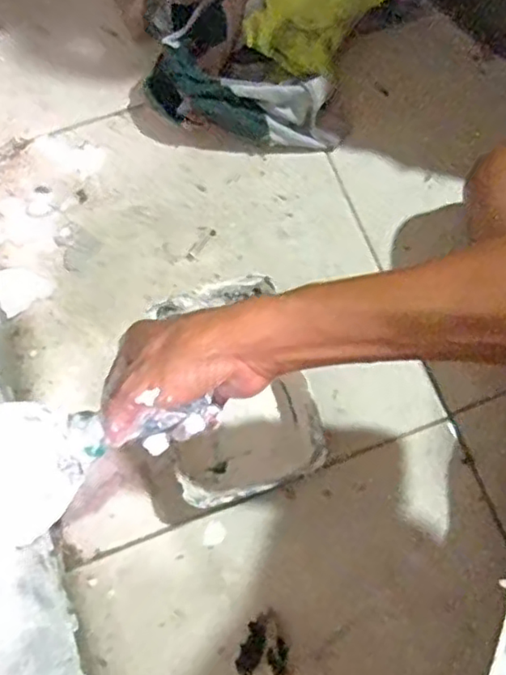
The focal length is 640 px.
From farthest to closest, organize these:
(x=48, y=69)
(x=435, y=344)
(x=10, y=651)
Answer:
(x=48, y=69)
(x=10, y=651)
(x=435, y=344)

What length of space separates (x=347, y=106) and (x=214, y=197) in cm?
16.4

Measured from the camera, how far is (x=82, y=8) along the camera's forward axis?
2.234 ft

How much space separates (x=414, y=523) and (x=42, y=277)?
0.393 m

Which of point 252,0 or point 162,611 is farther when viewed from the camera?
point 252,0

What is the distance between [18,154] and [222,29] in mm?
239

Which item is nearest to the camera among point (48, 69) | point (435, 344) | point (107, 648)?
point (435, 344)

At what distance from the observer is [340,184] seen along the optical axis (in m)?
0.606

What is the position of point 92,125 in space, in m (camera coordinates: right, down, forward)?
(-0.164, -0.219, 0.647)

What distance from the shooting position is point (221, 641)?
1.646 feet

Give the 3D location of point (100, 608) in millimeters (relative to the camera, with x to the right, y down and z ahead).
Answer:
(-116, 206, 516)

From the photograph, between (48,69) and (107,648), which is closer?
(107,648)

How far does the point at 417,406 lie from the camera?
54.4 cm

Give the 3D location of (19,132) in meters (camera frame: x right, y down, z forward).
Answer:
(-0.237, -0.211, 0.649)

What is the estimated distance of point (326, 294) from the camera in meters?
0.329

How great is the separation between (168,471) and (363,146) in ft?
1.189

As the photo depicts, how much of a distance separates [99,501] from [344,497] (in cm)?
20.0

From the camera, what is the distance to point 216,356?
33.7 cm

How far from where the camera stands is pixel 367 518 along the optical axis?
525 millimetres

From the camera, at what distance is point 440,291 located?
1.018 feet

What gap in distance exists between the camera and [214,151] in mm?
624

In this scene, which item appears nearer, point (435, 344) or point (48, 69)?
point (435, 344)

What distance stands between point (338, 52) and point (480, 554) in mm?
468
